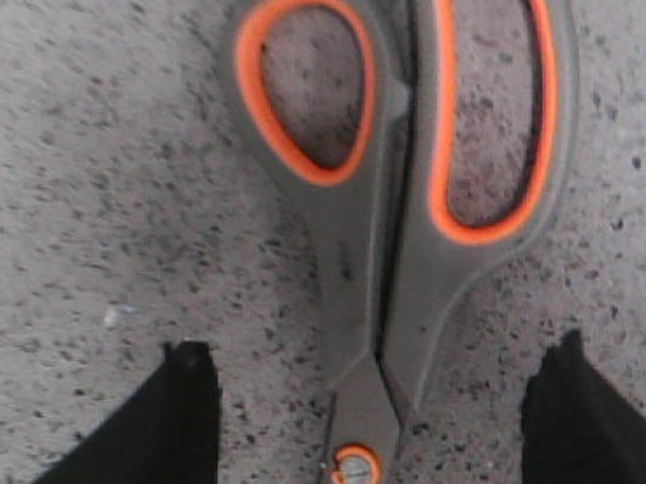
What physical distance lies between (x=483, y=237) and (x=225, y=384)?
0.072m

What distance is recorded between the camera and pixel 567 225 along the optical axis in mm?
186

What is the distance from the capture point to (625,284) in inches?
7.26

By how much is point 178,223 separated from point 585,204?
94 mm

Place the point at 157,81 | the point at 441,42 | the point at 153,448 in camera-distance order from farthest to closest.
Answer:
1. the point at 157,81
2. the point at 441,42
3. the point at 153,448

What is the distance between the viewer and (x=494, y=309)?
0.632 ft

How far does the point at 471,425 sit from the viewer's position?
19.6 centimetres

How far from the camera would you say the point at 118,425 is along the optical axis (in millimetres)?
93

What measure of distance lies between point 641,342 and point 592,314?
0.46 inches

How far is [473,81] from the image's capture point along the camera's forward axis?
7.41 inches

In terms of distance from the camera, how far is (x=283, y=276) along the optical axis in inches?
8.01

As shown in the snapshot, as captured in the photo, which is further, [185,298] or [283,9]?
[185,298]

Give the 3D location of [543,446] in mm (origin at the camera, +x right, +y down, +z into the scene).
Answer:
(28, 25, 110)

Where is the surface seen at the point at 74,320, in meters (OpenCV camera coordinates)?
(-0.059, 0.018, 0.216)

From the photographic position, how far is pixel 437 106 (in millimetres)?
180

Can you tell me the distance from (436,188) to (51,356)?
0.339 feet

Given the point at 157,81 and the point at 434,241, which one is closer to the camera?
the point at 434,241

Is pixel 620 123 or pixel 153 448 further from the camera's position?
pixel 620 123

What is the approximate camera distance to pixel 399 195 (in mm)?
186

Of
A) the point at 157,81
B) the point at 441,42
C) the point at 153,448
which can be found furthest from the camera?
the point at 157,81

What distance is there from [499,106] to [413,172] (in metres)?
0.025

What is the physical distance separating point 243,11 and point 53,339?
0.302ft

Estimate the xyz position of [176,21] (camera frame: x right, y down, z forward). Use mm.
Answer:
(-34, -52, 202)
